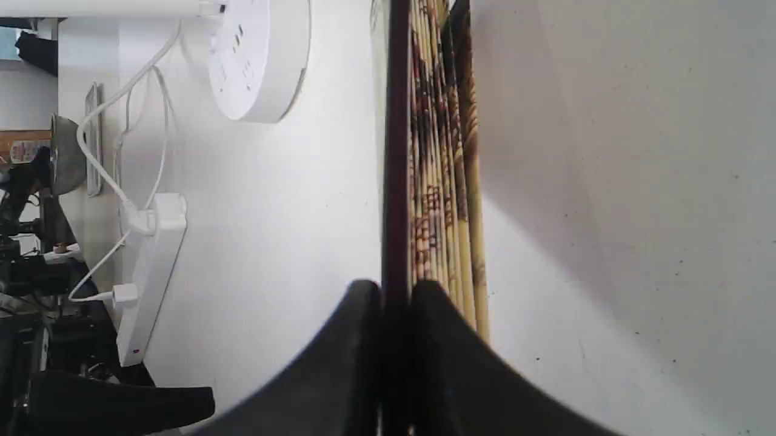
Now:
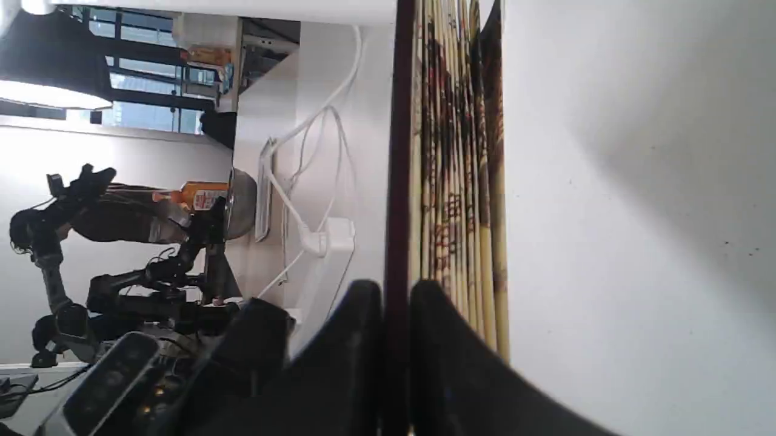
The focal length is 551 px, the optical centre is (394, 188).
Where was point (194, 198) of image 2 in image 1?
[11, 150]
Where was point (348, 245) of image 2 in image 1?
[180, 223]
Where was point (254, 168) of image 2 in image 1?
[81, 113]
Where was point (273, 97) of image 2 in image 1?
[94, 37]
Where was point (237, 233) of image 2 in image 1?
[66, 188]
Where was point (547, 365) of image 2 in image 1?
hidden
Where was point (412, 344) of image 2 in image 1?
on the gripper
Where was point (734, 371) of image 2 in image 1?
hidden
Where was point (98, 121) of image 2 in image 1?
out of view
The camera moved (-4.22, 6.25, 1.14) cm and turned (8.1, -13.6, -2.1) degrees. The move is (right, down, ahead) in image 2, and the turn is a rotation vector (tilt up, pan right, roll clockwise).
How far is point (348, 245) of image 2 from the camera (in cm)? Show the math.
In image 1: (180, 223)
Lens distortion: small
Corrected for the turn = (180, 223) rotated by (-8.1, 13.6, 2.1) degrees = (316, 293)
Shift in y = 293 - 245 = 48 px
Pixels from centre = 293 - 188 = 105 px
Depth = (focal length * move down - pixels from centre * move ahead) / shift = (551 * 6.25 - 105 * 1.14) / 48 = (3443.75 - 119.7) / 48 = 3324.05 / 48 = 69.3 cm
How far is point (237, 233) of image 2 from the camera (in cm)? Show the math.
In image 1: (66, 188)
Lens distortion: small
Corrected for the turn = (66, 188) rotated by (-8.1, 13.6, 2.1) degrees = (221, 254)
Shift in y = 254 - 233 = 21 px
Pixels from centre = 254 - 188 = 66 px
Depth = (focal length * move down - pixels from centre * move ahead) / shift = (551 * 6.25 - 66 * 1.14) / 21 = (3443.75 - 75.24) / 21 = 3368.51 / 21 = 160.4 cm
